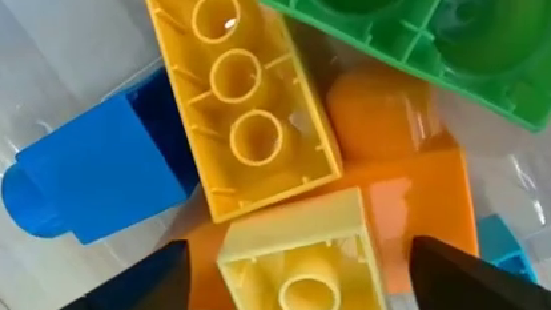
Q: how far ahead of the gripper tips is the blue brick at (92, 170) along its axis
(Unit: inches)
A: approx. 0.4 in
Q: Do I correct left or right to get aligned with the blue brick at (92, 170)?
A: left
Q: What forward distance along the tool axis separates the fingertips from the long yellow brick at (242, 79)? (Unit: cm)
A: approx. 1.1 cm
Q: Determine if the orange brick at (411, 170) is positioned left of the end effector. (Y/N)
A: N
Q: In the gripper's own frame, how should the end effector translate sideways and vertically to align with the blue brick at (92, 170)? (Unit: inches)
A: left: 2.2 in and up: 0.8 in
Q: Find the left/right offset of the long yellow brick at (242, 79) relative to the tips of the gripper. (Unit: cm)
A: left: 1.7 cm
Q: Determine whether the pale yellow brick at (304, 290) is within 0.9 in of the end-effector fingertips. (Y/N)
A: Y
